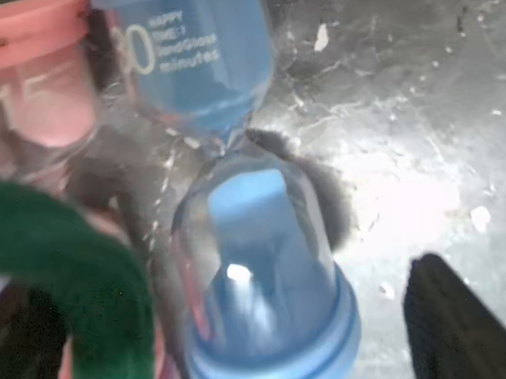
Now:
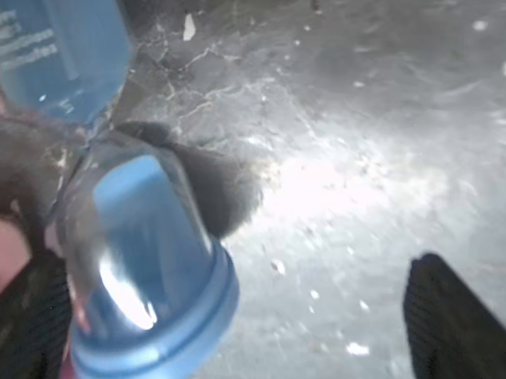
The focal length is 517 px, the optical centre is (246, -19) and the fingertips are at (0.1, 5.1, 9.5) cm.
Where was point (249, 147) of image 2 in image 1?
[371, 166]
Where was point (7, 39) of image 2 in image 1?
[170, 40]
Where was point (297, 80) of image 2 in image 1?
[431, 102]
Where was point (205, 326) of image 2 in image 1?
[332, 360]
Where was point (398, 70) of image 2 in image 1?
out of view
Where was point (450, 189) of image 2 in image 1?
out of view
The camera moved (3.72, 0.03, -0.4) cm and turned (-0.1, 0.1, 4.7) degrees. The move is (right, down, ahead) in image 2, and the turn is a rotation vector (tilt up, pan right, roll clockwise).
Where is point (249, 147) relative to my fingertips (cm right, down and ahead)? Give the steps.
In image 1: (371, 166)
Lens distortion: small
Corrected for the turn = (371, 166) rotated by (0.1, -0.1, -4.7) degrees = (385, 154)
Parallax in x = 385 − 249 = 136 px
Pixels from centre = 385 − 246 = 139 px
Depth = (focal length × move right − pixels from centre × move ahead) / parallax = (517 × 3.72 − 139 × (-0.4)) / 136 = (1923.24 − (-55.6)) / 136 = 1978.84 / 136 = 14.6 cm
Right of the camera ≈ 0.1 cm
Down from the camera ≈ 4.4 cm
From the fingertips = (right, down, depth) − fingertips = (0.1, 4.4, 14.6) − (0.1, 5.1, 9.5) = (0.0, -0.7, 5.1) cm
Would closing now pinch that exact spot? no
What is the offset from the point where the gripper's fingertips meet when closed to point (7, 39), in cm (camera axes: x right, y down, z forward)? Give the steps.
In image 1: (170, 40)
Lens distortion: small
Corrected for the turn = (170, 40) rotated by (0.1, -0.1, -4.7) degrees = (174, 45)
Parallax in x = 174 − 7 = 167 px
Pixels from centre = 174 − 246 = -72 px
Depth = (focal length × move right − pixels from centre × move ahead) / parallax = (517 × 3.72 − (-72) × (-0.4)) / 167 = (1923.24 − 28.8) / 167 = 1894.44 / 167 = 11.3 cm
Right of the camera = (x − centre x) × depth / focal length = (7 − 246) × 11.3 / 517 = -5.2 cm
Down from the camera = (y − centre y) × depth / focal length = (39 − (-19)) × 11.3 / 517 = 1.3 cm
From the fingertips = (right, down, depth) − fingertips = (-5.2, 1.3, 11.3) − (0.1, 5.1, 9.5) = (-5.3, -3.8, 1.8) cm
Would closing now pinch that exact spot? no
